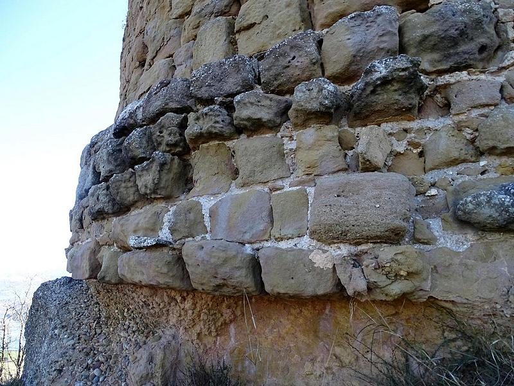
Could you estimate how far the large stone block at (x=362, y=208) is from the camera? Give it in feet. Reply in plain English.

Around 9.7 feet.

What distance is there between the large stone block at (x=362, y=208) and pixel (x=507, y=127)? Give it in feet. Reply in plain English.

It comes to 2.9 feet.

How far from the camera would you say pixel (x=426, y=213) is? Give it in feet. Reply in plain English.

Around 10.0 feet.

If you stretched a string from pixel (x=430, y=128) straight to pixel (x=426, y=213), how long would it be? Give it in feet. Reply in plain English.

I get 1.7 feet.

Depth estimate for pixel (x=430, y=128), please. Give it in feet. Reply in plain English.

10.5 feet, roughly.

Report the depth value at pixel (x=466, y=271). Give it in feet. Reply in plain English.

That's 9.2 feet.

Estimate depth: pixel (x=507, y=127). Give it in feet. Reply in plain English.

9.6 feet, roughly.

